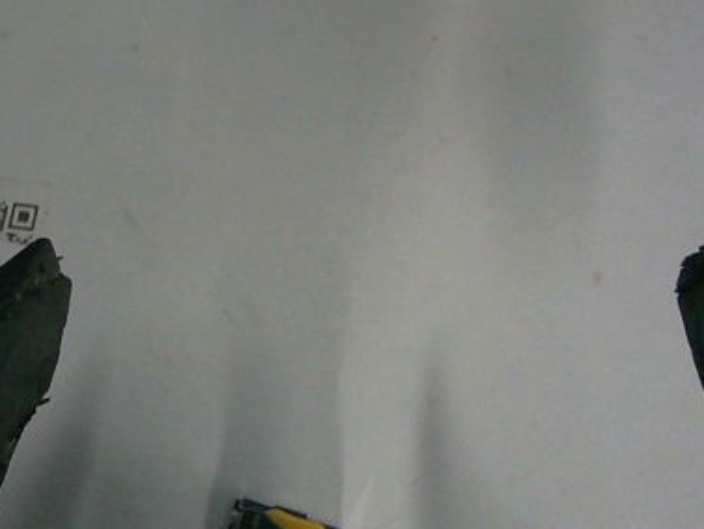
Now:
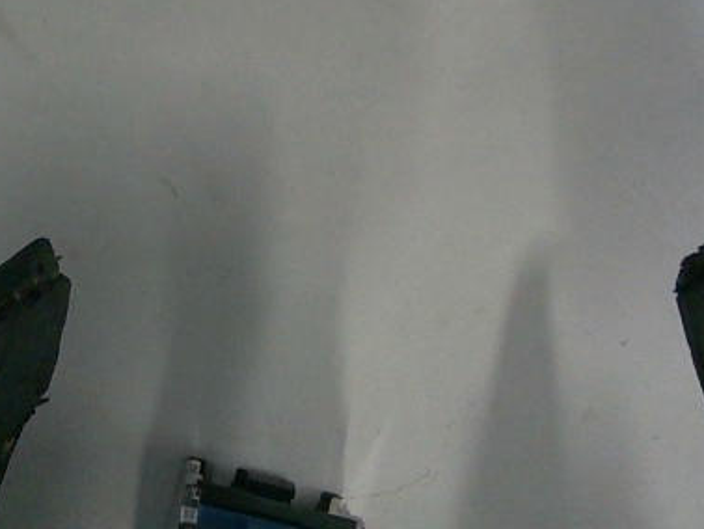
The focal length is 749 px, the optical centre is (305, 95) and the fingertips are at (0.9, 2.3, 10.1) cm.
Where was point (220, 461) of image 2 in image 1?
[262, 502]
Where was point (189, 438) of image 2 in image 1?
[240, 486]
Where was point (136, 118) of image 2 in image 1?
[208, 271]
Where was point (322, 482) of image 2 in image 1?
[327, 518]
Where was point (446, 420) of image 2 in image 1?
[411, 476]
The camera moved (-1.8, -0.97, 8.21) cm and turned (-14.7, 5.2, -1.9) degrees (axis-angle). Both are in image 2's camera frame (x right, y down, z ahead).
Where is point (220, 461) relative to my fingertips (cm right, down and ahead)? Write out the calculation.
In image 1: (262, 502)
Lens distortion: small
Corrected for the turn = (262, 502) rotated by (14.7, -5.2, 1.9) degrees = (191, 279)
Shift in y = 279 − 461 = -182 px
Pixels from centre = 279 − 95 = 184 px
Depth = (focal length × move down − pixels from centre × move ahead) / shift = (749 × (-0.97) − 184 × 8.21) / (-182) = (-726.53 − 1510.64) / (-182) = -2237.17 / (-182) = 12.3 cm
Right of the camera = (x − centre x) × depth / focal length = (220 − 305) × 12.3 / 749 = -1.4 cm
Down from the camera = (y − centre y) × depth / focal length = (461 − 95) × 12.3 / 749 = 6.0 cm
From the fingertips = (right, down, depth) − fingertips = (-1.4, 6.0, 12.3) − (0.9, 2.3, 10.1) = (-2.3, 3.7, 2.2) cm
If I closed now, would that point be between the fingertips? no
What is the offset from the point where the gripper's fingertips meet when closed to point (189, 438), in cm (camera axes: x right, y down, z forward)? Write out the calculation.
In image 1: (240, 486)
Lens distortion: small
Corrected for the turn = (240, 486) rotated by (14.7, -5.2, 1.9) degrees = (171, 266)
Shift in y = 266 − 438 = -172 px
Pixels from centre = 266 − 95 = 171 px
Depth = (focal length × move down − pixels from centre × move ahead) / shift = (749 × (-0.97) − 171 × 8.21) / (-172) = (-726.53 − 1403.91) / (-172) = -2130.44 / (-172) = 12.4 cm
Right of the camera = (x − centre x) × depth / focal length = (189 − 305) × 12.4 / 749 = -1.9 cm
Down from the camera = (y − centre y) × depth / focal length = (438 − 95) × 12.4 / 749 = 5.7 cm
From the fingertips = (right, down, depth) − fingertips = (-1.9, 5.7, 12.4) − (0.9, 2.3, 10.1) = (-2.8, 3.4, 2.3) cm
If I closed now, would that point be between the fingertips? no
